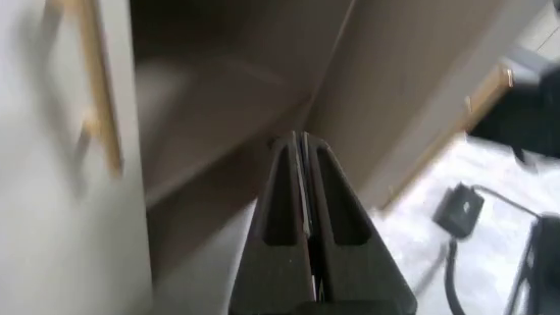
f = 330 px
Looking through the camera, the point at column 79, row 135 is about 0.213 m away.
The depth of the point at column 303, row 75 minus the depth of the point at column 119, row 244 comes out to 0.207 m.
The range from the camera to the point at column 488, row 216 is 1.113 m.
Measured in 3D, the distance from the point at column 303, row 75 to the point at column 218, row 10 is 0.211 m.
